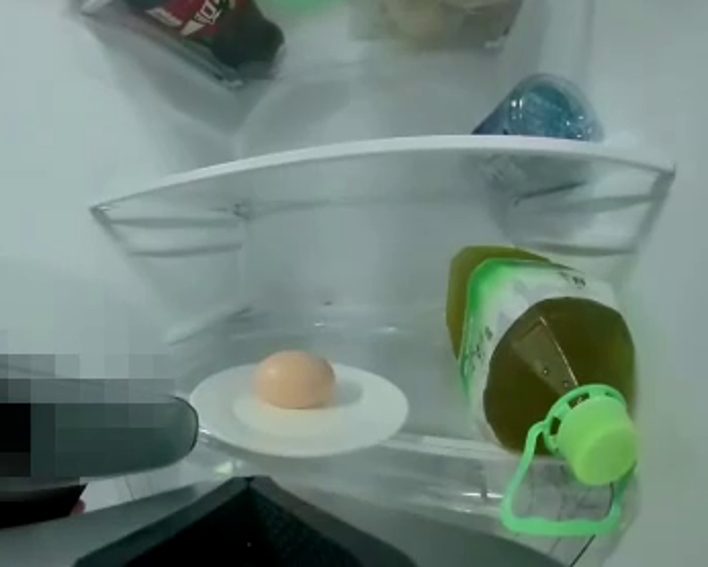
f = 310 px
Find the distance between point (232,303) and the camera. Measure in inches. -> 17.3 in
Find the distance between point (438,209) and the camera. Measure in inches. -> 16.9 in
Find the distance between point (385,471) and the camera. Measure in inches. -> 7.0 in
